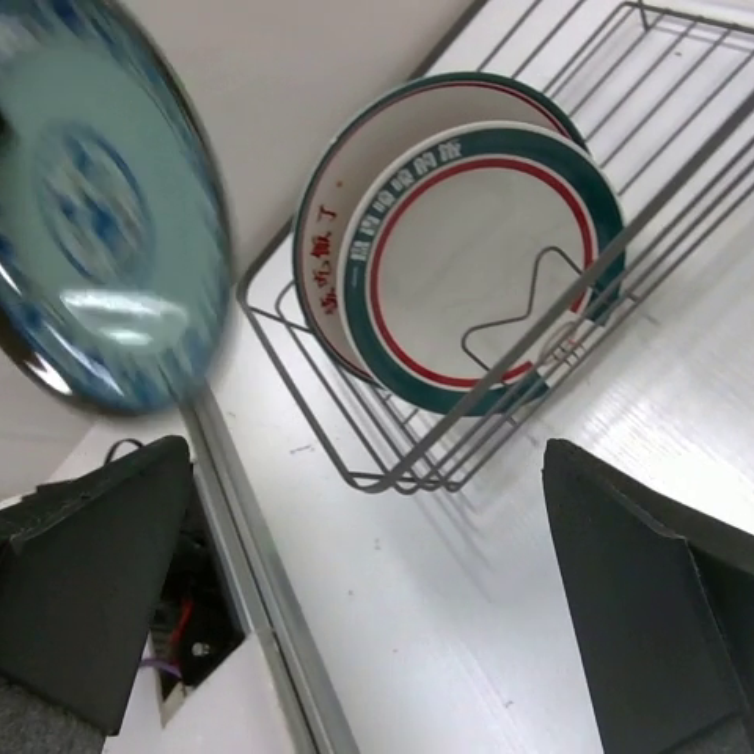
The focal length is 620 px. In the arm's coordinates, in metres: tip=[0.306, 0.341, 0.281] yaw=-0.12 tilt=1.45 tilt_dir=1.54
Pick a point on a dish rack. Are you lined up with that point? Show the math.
Dish rack: at (690, 102)
Spot straight below the gripper: (663, 616)
Offset right in the image ≈ 0.098 m
Offset up in the image ≈ 0.338 m
Image right, in the arm's axes = (cos(yaw), sin(yaw)) = (cos(-0.12), sin(-0.12)) = (0.993, -0.120)
Image up, in the arm's axes = (-sin(yaw), cos(yaw)) = (0.120, 0.993)
Move = offset right × image right + offset up × image up = 0.098 × (0.993, -0.120) + 0.338 × (0.120, 0.993) = (0.138, 0.324) m
Target = tip + move = (0.306, 0.341) + (0.138, 0.324) = (0.444, 0.665) m
Length of the move = √(0.138² + 0.324²) = 0.352 m
Lined up (within 0.02 m)? 0.352 ≥ 0.02, so no
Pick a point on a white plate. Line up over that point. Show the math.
White plate: at (456, 234)
Spot straight below the gripper: (663, 616)
Offset right in the image ≈ -0.040 m
Offset up in the image ≈ 0.197 m
Image right, in the arm's axes = (cos(yaw), sin(yaw)) = (cos(-0.12), sin(-0.12)) = (0.993, -0.120)
Image up, in the arm's axes = (-sin(yaw), cos(yaw)) = (0.120, 0.993)
Move = offset right × image right + offset up × image up = -0.040 × (0.993, -0.120) + 0.197 × (0.120, 0.993) = (-0.016, 0.200) m
Target = tip + move = (0.306, 0.341) + (-0.016, 0.200) = (0.290, 0.541) m
Length of the move = √((-0.016)² + 0.200²) = 0.201 m
Lined up before the move (within 0.02 m)? 0.201 ≥ 0.02, so no
